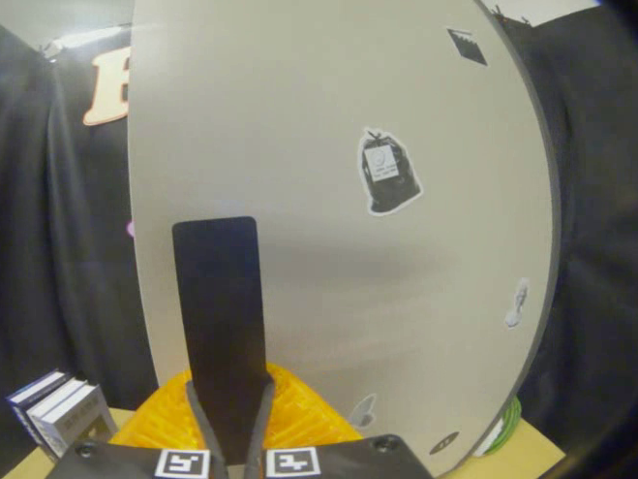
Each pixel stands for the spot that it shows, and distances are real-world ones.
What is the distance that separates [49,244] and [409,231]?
76.3cm

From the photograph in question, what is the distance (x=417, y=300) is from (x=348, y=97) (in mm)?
143

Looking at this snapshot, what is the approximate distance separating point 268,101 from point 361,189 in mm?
75

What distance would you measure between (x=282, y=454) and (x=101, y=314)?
30.14 inches

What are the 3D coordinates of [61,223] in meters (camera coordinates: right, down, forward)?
(-0.597, -0.043, 0.566)

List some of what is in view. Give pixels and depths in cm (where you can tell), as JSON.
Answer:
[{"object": "tied black bag", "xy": [388, 173], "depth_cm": 17.7}, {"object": "light wooden tabletop", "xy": [496, 470]}, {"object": "white shoe cabinet", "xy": [326, 165], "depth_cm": 16.7}, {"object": "flat dark handle", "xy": [218, 310]}]

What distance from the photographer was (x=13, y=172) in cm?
43.3

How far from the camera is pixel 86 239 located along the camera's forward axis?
24.01 inches

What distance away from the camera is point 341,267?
17.1cm

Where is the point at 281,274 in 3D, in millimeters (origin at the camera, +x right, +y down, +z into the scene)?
(-19, 21, 161)

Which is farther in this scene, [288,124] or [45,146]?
[45,146]

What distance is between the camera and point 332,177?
0.550 feet

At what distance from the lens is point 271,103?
15.7 cm

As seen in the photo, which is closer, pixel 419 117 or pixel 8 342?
pixel 419 117

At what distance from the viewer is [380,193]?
0.579ft

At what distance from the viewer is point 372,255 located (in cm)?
17.6

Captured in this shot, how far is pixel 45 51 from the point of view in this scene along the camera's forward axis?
55.3 cm

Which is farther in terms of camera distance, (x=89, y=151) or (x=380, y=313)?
(x=89, y=151)
